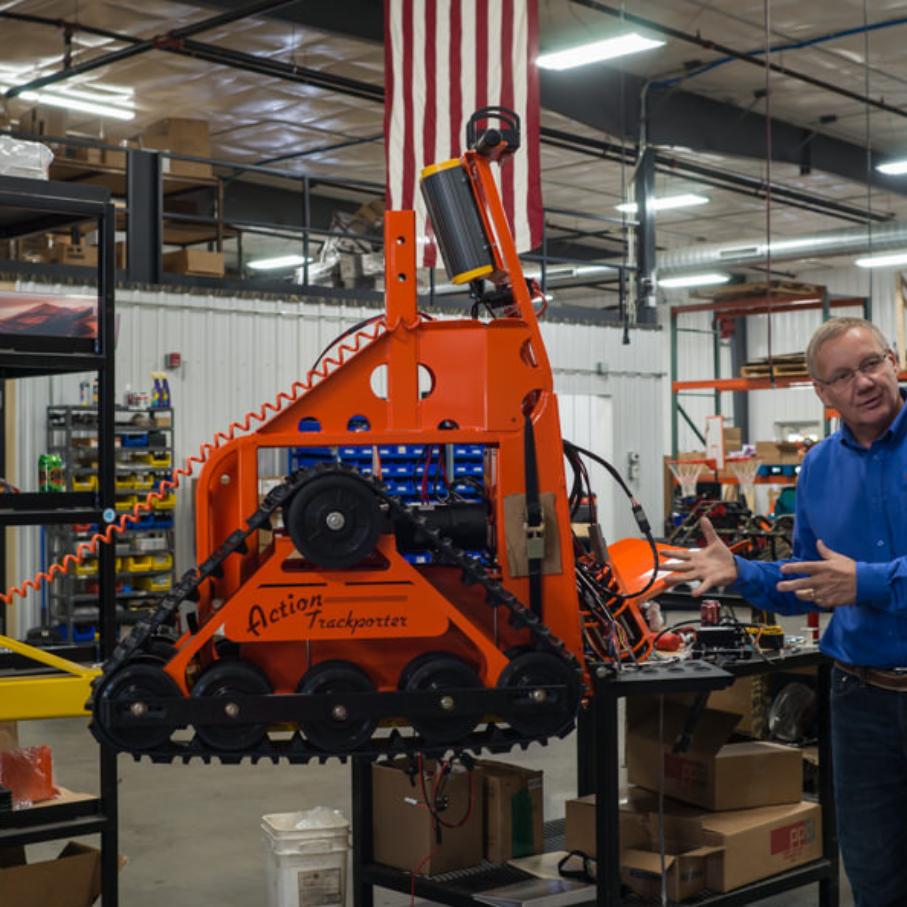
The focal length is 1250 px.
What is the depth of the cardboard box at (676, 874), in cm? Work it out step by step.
Endpoints: (620, 857), (719, 856)
Physical size ≈ 30.9 cm
Size in pixels = √((719 - 620)² + (857 - 856)²) = 99 px
Distance from the camera = focal length · physical size / size in pixels = 1250 · 30.9 / 99 = 390.2 cm
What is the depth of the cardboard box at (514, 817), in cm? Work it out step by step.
Endpoints: (496, 760), (504, 861)
Physical size ≈ 34.5 cm
Size in pixels = √((504 - 496)² + (861 - 760)²) = 101 px
Distance from the camera = focal length · physical size / size in pixels = 1250 · 34.5 / 101 = 427.0 cm
